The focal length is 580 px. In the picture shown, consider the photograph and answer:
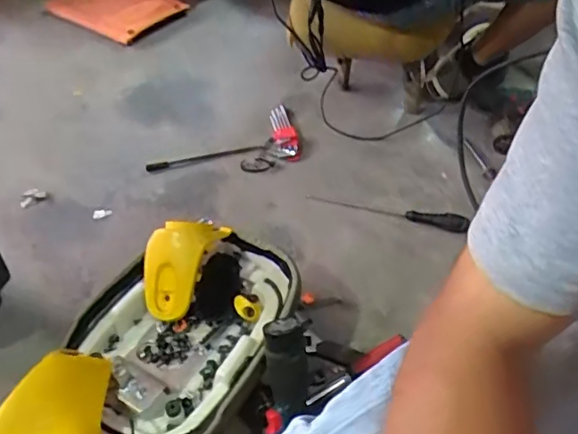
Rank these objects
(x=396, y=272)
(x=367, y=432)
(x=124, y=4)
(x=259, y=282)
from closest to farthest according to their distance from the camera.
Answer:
(x=367, y=432), (x=259, y=282), (x=396, y=272), (x=124, y=4)

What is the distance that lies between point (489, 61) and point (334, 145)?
14.79 inches

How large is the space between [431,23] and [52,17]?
107.0 centimetres

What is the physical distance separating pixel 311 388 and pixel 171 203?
0.530 meters

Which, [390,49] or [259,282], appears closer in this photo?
[259,282]

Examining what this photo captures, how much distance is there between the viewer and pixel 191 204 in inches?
48.34

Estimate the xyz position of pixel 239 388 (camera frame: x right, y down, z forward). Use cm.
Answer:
(-6.3, 22.0, 74.1)

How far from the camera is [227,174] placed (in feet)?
3.917

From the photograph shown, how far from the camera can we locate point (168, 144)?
4.602 ft

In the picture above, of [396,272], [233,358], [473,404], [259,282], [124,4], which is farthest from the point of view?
[124,4]

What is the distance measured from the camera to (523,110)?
1.249 meters

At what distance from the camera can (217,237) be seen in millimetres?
912

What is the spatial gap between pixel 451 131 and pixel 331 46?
322 mm

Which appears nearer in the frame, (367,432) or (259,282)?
(367,432)

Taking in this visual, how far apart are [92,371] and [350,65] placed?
2.990 ft

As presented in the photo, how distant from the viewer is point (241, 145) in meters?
1.263

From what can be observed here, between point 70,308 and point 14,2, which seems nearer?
point 70,308

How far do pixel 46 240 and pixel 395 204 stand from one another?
666 mm

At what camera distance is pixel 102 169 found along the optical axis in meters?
1.217

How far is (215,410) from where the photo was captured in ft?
2.424

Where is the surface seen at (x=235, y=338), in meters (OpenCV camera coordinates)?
(-0.076, 0.174, 0.834)

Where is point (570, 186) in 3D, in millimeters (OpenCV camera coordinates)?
(128, -14, 263)

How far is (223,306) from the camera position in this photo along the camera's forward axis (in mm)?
865
